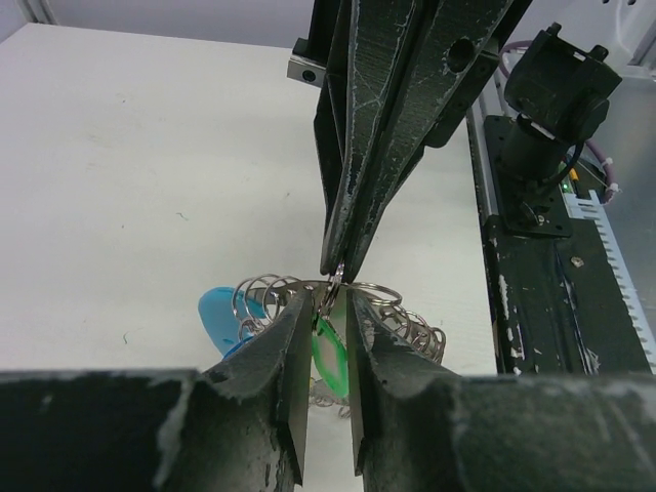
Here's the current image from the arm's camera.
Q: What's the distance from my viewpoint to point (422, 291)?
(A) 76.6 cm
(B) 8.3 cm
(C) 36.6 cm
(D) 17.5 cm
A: (C) 36.6 cm
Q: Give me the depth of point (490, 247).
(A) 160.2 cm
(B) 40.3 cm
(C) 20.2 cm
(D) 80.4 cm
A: (B) 40.3 cm
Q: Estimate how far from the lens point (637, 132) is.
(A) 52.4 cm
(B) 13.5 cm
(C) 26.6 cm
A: (A) 52.4 cm
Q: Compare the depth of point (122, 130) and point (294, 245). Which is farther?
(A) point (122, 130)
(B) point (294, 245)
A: (A) point (122, 130)
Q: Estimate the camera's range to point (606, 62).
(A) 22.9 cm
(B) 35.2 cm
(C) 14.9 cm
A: (B) 35.2 cm
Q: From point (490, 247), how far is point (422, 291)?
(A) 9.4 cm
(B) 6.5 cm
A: (A) 9.4 cm
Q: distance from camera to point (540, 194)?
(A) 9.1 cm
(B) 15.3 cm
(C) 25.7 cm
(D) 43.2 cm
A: (D) 43.2 cm
